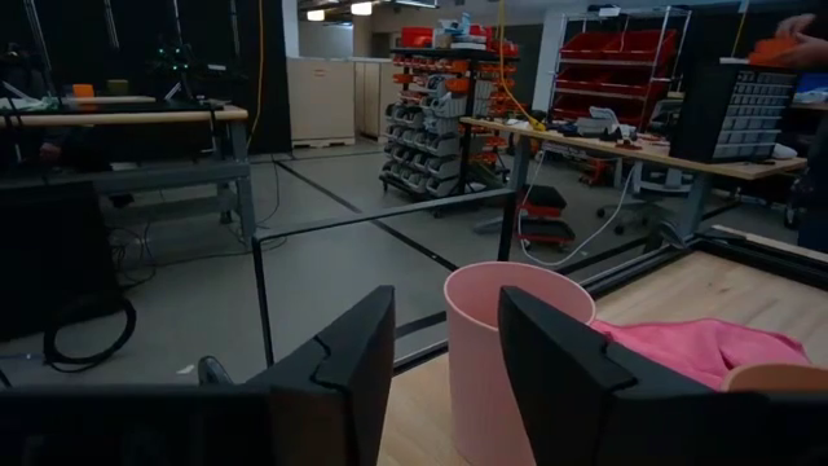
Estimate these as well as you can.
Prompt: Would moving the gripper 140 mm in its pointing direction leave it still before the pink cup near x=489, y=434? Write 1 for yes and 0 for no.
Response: 0

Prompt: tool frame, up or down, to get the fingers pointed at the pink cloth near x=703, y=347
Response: Down

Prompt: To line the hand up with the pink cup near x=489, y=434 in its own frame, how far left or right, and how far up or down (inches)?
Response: Right: 1.2 in, down: 5.1 in

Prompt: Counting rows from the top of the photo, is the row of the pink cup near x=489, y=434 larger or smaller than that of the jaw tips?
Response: Larger

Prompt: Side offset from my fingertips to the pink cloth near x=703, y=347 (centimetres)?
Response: Right: 28.6 cm

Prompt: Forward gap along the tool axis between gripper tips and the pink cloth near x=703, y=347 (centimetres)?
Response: Roughly 27.0 cm

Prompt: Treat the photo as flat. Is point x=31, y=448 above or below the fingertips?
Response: Below

